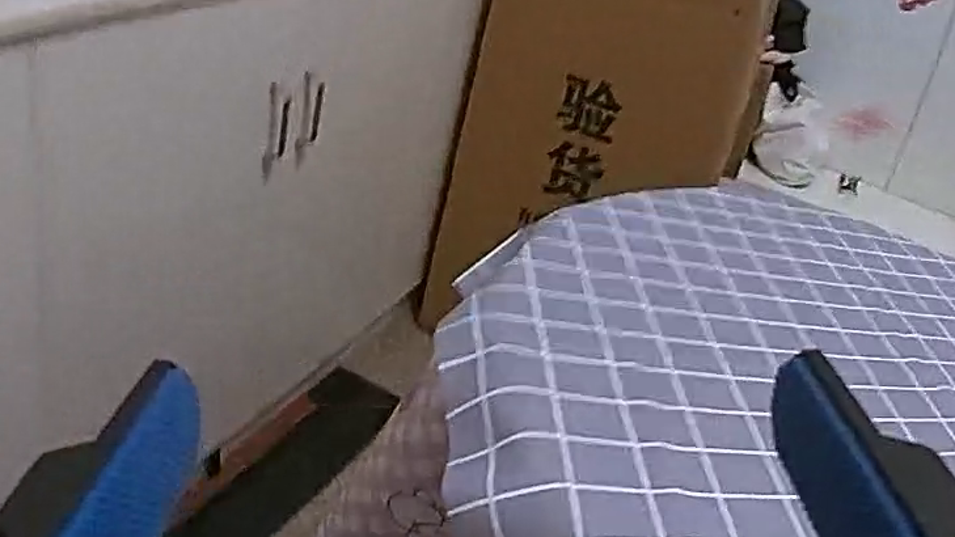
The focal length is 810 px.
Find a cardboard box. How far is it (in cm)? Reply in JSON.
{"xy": [617, 70], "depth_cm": 131.0}
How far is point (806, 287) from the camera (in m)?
0.59
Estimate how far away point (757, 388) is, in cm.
45.4
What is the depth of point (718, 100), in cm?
125.8
